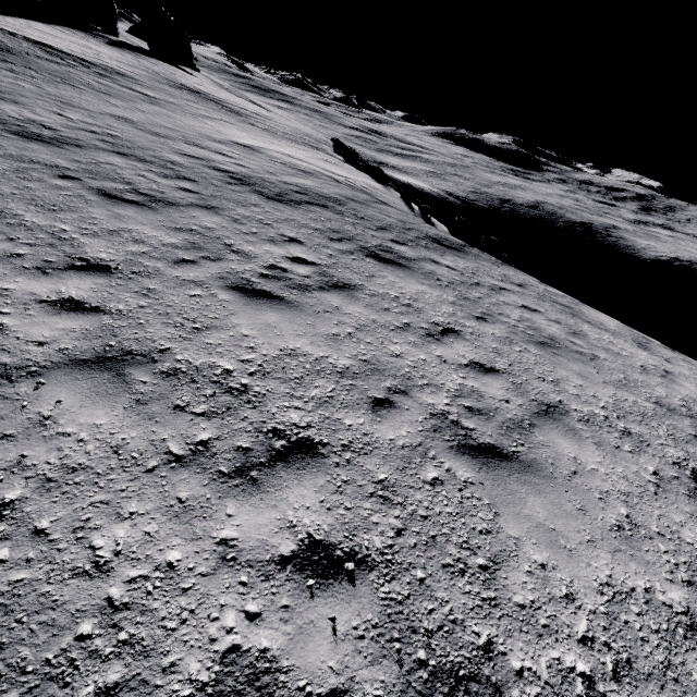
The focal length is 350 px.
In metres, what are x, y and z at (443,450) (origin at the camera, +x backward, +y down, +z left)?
(-4.01, 1.17, -1.10)

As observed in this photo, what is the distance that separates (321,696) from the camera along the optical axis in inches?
82.2

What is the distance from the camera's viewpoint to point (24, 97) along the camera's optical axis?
37.6 feet

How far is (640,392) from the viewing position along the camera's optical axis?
265 inches

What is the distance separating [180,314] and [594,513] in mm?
5552

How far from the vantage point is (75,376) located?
135 inches

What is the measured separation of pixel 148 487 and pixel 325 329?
3.20 m

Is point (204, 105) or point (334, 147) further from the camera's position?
point (334, 147)

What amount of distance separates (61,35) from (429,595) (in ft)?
136

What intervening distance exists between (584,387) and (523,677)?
511 centimetres

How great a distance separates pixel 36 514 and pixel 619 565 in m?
5.01

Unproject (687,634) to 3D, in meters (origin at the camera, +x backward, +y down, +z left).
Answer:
(-3.04, 2.49, -2.95)

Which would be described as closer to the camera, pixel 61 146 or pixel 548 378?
pixel 548 378

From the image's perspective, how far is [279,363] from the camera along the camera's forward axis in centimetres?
444

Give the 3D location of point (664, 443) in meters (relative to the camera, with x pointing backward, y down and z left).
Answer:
(-5.47, 1.50, -4.96)

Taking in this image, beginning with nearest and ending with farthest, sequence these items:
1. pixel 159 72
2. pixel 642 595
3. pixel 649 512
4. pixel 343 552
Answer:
pixel 343 552
pixel 642 595
pixel 649 512
pixel 159 72

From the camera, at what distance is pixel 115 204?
6961 millimetres

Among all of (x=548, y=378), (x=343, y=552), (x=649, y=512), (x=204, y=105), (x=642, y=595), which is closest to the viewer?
(x=343, y=552)

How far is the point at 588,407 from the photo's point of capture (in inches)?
225

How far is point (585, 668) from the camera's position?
260 cm

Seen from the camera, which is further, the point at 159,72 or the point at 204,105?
the point at 159,72

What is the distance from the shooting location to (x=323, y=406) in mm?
4039

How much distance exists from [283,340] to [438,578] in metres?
3.27
